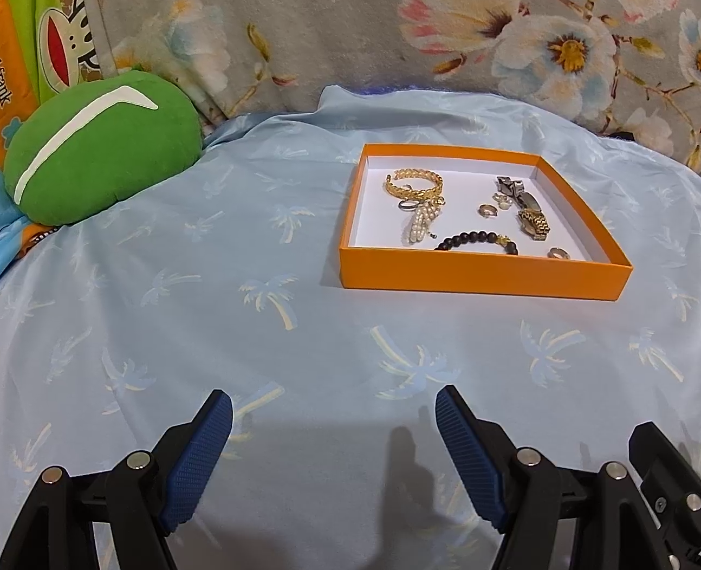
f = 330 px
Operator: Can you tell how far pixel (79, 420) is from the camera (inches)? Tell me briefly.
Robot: Pixel (79, 420) sits 5.3 in from the camera.
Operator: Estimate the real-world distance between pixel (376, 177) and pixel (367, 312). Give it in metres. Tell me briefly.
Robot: Pixel (376, 177) and pixel (367, 312) are 0.195 m apart.
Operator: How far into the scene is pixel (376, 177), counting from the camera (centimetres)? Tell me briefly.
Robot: Pixel (376, 177) appears at a camera distance of 34.1 cm.
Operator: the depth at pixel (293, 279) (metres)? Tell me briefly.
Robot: The distance from the camera to pixel (293, 279) is 0.225 m.
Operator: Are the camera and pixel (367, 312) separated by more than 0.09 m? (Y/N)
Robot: Y.
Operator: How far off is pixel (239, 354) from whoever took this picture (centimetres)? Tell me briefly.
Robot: The depth of pixel (239, 354) is 17.6 cm.
